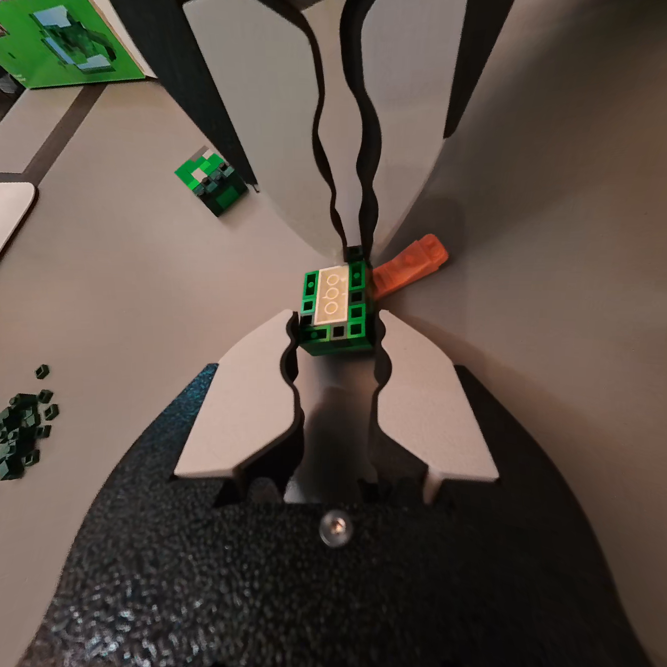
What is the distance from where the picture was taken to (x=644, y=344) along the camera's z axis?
0.12 metres

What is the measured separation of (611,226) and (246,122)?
0.17 m

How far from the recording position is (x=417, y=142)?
90 mm

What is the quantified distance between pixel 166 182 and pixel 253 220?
109 millimetres

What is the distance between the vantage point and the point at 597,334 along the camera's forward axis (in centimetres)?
12.0

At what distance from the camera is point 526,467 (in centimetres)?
6.4

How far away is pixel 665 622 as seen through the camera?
9.0cm

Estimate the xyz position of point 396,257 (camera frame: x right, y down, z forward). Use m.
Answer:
(0.034, -0.041, 0.150)

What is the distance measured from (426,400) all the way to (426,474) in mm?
22

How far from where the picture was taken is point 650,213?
129 millimetres

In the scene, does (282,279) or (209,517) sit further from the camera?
(282,279)

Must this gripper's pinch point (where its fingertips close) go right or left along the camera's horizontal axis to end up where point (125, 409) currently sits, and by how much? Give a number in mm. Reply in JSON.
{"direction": "left", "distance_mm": 132}

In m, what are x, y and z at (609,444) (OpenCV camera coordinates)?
(0.106, 0.043, 0.108)

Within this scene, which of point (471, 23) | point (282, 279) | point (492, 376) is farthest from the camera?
point (282, 279)

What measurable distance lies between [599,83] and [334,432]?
0.792 ft

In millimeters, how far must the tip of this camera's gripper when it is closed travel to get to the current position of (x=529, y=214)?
114

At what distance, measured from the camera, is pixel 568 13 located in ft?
0.59

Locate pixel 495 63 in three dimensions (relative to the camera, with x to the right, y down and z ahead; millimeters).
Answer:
(106, -176, 182)

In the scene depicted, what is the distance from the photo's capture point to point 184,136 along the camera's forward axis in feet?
0.84

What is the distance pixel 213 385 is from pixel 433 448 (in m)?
0.06

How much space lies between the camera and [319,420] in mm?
141

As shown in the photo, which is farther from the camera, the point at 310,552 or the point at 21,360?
the point at 21,360

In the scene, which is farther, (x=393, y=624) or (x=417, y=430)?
(x=417, y=430)

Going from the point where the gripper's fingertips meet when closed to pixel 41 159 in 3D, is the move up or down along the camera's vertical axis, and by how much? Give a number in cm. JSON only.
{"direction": "up", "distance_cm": 19.0}

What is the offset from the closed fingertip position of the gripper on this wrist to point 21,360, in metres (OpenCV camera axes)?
(-0.244, 0.030, 0.074)

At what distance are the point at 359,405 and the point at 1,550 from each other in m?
0.23

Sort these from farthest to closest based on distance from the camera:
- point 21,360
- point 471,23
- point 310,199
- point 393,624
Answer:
point 21,360 > point 310,199 > point 471,23 > point 393,624
